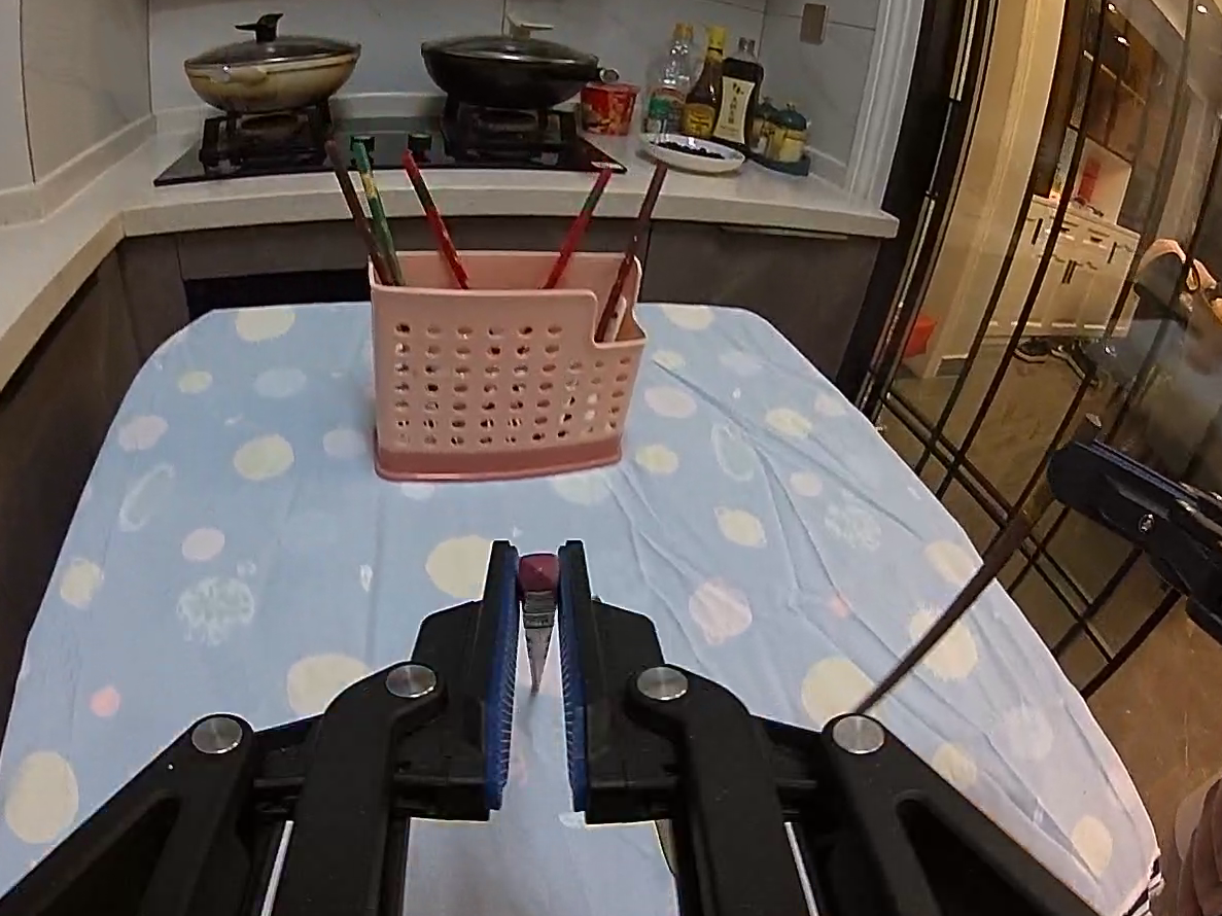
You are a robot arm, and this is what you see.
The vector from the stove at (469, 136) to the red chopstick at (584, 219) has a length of 28.9 inches.
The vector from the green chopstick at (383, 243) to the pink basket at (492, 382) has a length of 4.5 inches.
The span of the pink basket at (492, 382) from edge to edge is 7.0 inches.
